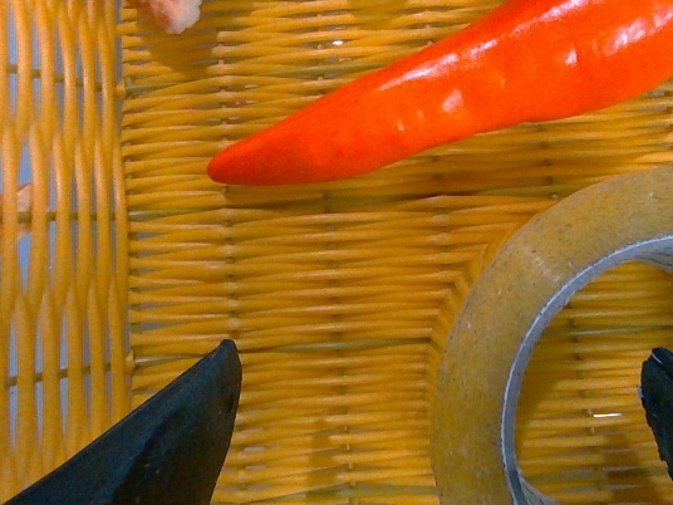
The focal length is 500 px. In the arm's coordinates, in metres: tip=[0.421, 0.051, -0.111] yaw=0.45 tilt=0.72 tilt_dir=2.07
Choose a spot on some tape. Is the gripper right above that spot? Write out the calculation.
Tape: pixel (482, 347)
Spot straight below the gripper: (434, 362)
Error right in the picture ≈ 0.009 m
Error up in the picture ≈ 0.003 m
Picture right, in the arm's axes = (cos(yaw), sin(yaw)) = (cos(0.45), sin(0.45)) = (0.900, 0.435)
Picture up, in the arm's axes = (-sin(yaw), cos(yaw)) = (-0.435, 0.900)
Move = error right × picture right + error up × picture up = 0.009 × (0.900, 0.435) + 0.003 × (-0.435, 0.900) = (0.007, 0.007) m
Target = tip + move = (0.421, 0.051) + (0.007, 0.007) = (0.428, 0.058) m
Length of the move = √(0.007² + 0.007²) = 0.010 m
Lined up (within 0.02 m)? 0.010 < 0.02, so yes
